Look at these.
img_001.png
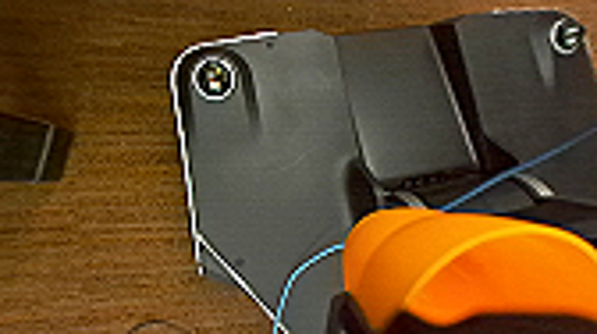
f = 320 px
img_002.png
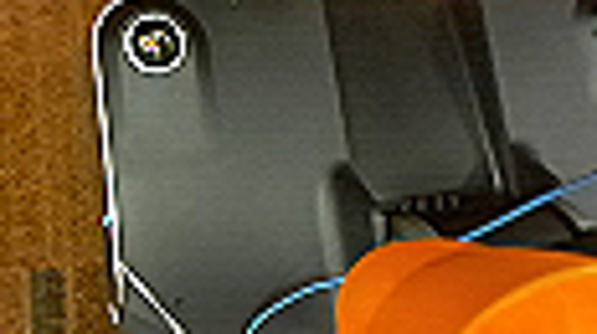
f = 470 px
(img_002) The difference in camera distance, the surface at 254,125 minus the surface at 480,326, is 0.32m.
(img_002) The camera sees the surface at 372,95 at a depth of 0.50m.
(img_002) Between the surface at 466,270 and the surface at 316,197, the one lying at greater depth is the surface at 316,197.
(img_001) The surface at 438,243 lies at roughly 0.11m from the camera.
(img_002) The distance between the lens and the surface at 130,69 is 0.40m.
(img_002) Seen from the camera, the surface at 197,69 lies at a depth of 0.42m.
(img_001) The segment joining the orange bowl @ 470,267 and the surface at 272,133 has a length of 0.31m.
